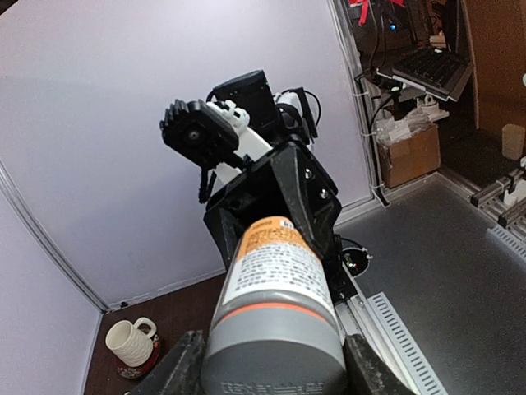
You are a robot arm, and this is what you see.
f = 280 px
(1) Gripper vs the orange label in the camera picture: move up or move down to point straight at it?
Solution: Up.
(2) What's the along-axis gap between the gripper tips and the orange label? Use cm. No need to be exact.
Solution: 7 centimeters.
